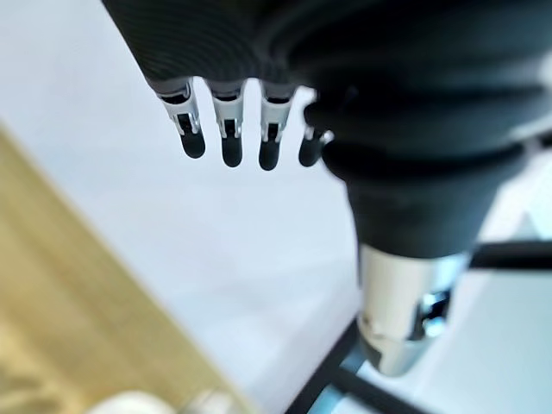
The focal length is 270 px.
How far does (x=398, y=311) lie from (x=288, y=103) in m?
0.12

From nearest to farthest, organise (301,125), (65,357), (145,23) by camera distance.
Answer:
(145,23) → (65,357) → (301,125)

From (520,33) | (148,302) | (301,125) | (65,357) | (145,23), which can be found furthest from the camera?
(301,125)

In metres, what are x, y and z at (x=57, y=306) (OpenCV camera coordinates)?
(-0.157, 0.057, 0.187)

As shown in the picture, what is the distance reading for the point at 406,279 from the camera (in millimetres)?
82

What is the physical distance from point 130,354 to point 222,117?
7.40 inches

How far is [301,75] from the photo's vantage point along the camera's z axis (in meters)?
0.06

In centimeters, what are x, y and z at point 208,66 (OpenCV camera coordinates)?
(-2.1, -4.5, 7.7)

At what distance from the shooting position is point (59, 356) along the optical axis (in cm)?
17.7

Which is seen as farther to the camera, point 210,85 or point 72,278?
point 72,278

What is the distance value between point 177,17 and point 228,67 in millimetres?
16

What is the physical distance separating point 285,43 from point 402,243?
5.8 cm

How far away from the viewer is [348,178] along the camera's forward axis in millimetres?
70

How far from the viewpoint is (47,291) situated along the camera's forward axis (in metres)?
0.19

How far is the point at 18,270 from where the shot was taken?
0.18 metres

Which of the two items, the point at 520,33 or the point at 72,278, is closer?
the point at 520,33

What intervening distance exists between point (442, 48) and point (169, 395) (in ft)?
0.88

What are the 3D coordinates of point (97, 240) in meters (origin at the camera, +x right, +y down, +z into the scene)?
(-0.154, 0.014, 0.225)

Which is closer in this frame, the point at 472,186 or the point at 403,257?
the point at 472,186

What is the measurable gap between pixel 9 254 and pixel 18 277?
18 mm

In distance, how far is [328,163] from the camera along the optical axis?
7.4 centimetres

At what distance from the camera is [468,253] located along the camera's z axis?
0.08m

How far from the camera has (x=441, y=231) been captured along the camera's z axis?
0.07 m
